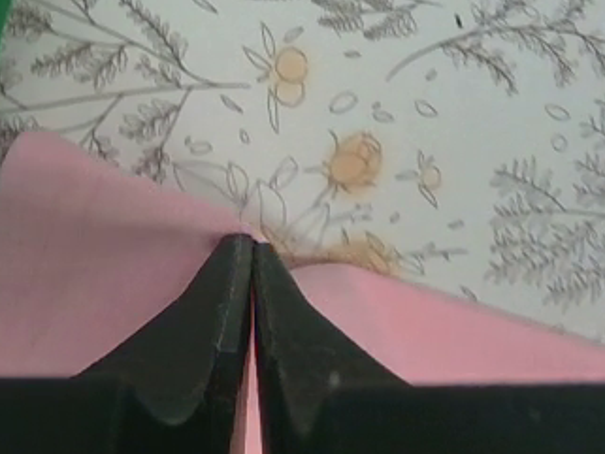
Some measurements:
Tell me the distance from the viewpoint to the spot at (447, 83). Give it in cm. 24.8
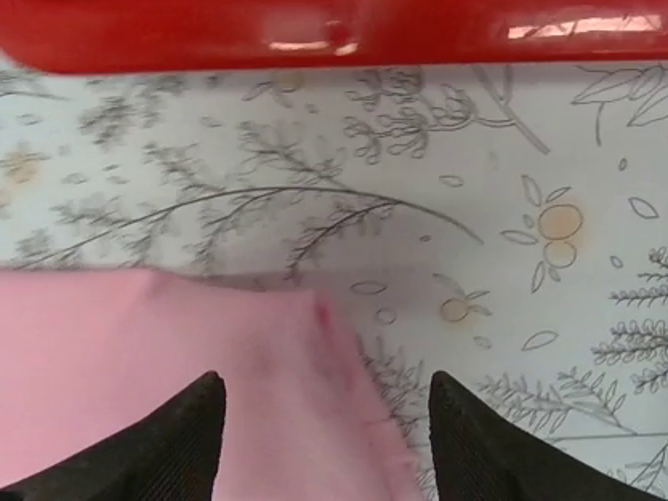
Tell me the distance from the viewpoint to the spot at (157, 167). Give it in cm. 20.5
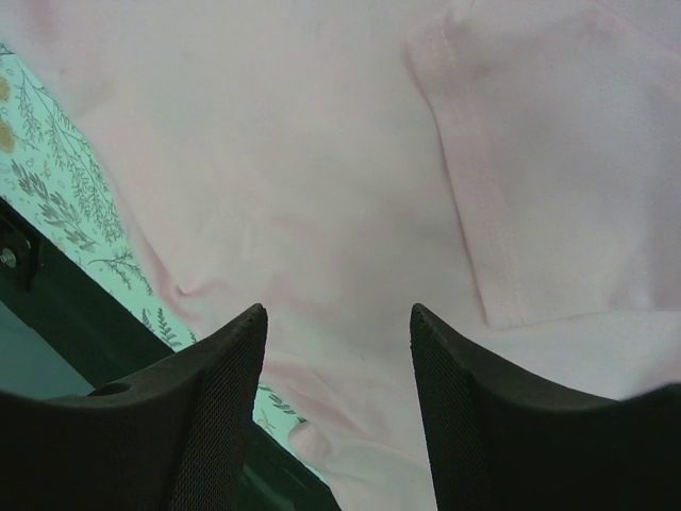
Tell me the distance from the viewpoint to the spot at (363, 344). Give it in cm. 26.2
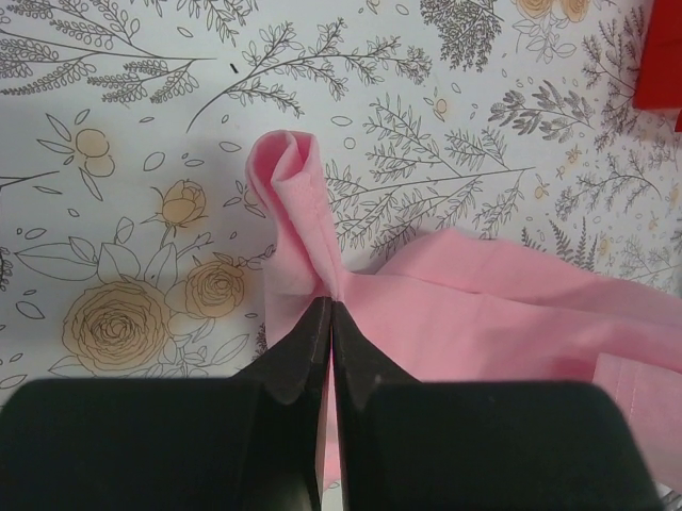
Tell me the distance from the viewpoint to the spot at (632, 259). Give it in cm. 37.2
